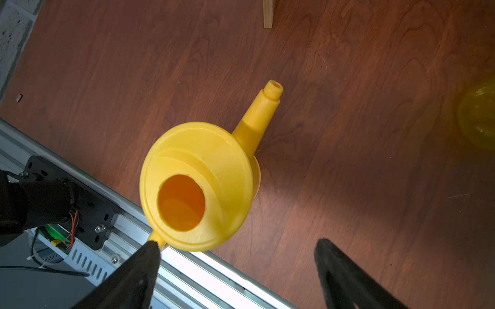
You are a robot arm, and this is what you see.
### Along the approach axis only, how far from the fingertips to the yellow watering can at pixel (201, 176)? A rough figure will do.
approx. 2 inches

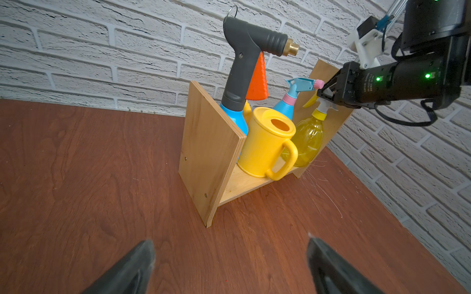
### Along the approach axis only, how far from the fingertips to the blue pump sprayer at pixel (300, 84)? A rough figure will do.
approx. 13 inches

